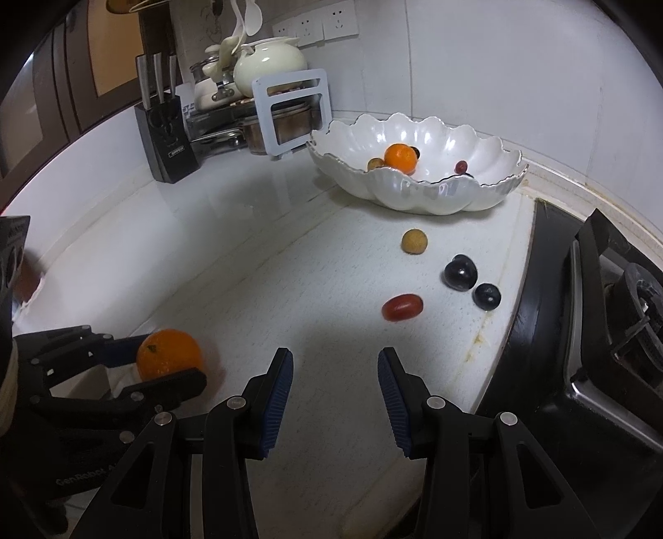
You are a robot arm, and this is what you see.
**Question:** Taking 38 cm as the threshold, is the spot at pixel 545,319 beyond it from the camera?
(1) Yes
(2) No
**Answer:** 2

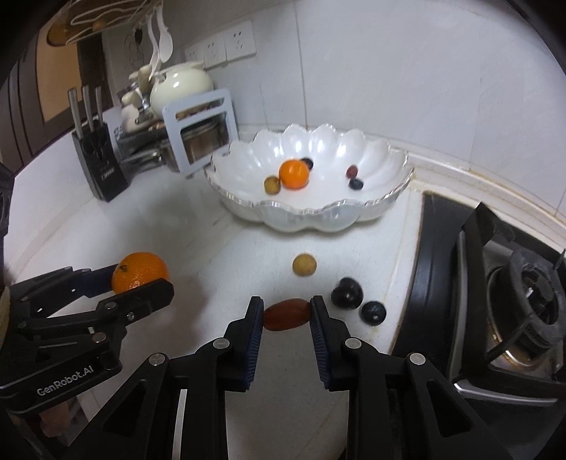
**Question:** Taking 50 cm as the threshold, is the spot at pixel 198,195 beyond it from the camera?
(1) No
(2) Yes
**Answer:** 1

